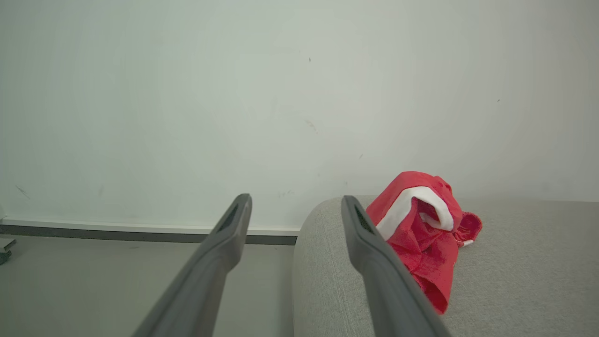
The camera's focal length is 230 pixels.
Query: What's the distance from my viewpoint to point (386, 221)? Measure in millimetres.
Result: approximately 273 millimetres
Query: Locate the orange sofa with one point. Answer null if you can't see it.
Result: null
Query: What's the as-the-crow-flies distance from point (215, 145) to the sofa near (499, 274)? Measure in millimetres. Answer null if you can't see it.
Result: approximately 652 millimetres
